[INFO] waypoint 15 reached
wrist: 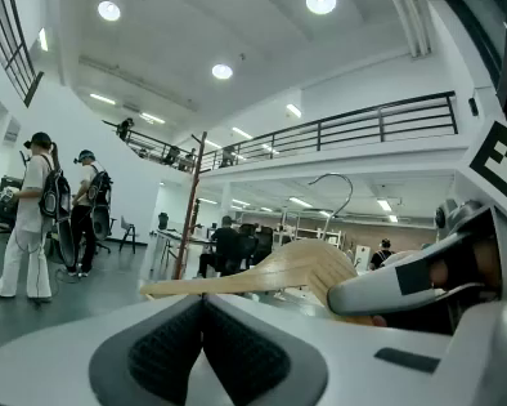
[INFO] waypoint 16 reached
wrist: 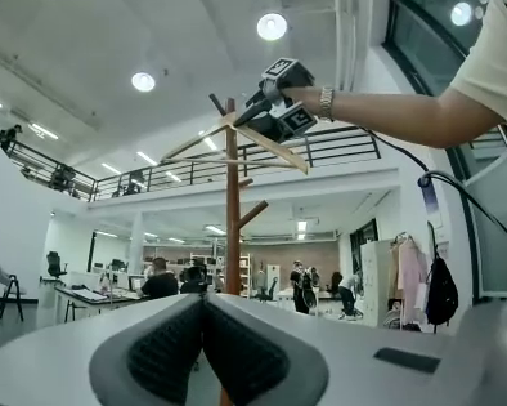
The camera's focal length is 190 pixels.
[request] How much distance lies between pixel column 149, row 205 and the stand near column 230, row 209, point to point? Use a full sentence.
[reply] Taking depth into account, pixel column 149, row 205 and the stand near column 230, row 209 are 4.56 metres apart.
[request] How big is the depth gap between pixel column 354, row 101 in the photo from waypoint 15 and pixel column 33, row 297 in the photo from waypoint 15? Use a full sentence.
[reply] Depth-wise, pixel column 354, row 101 in the photo from waypoint 15 exceeds pixel column 33, row 297 in the photo from waypoint 15 by 3.48 metres.
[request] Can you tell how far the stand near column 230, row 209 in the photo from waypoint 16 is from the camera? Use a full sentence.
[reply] The distance from the camera to the stand near column 230, row 209 in the photo from waypoint 16 is 0.48 metres.
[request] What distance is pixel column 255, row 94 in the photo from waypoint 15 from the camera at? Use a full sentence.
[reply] The depth of pixel column 255, row 94 in the photo from waypoint 15 is 6.56 metres.
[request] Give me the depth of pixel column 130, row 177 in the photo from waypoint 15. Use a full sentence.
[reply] The camera is separated from pixel column 130, row 177 in the photo from waypoint 15 by 4.68 metres.
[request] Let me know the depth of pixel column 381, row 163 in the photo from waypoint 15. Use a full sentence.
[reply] The image puts pixel column 381, row 163 in the photo from waypoint 15 at a depth of 3.32 metres.
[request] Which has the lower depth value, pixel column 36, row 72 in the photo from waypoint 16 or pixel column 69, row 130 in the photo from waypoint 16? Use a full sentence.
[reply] For pixel column 36, row 72 in the photo from waypoint 16 versus pixel column 69, row 130 in the photo from waypoint 16, closer to the camera is pixel column 36, row 72 in the photo from waypoint 16.
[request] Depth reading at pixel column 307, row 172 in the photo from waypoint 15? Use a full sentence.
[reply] The distance between the lens and pixel column 307, row 172 in the photo from waypoint 15 is 4.37 metres.
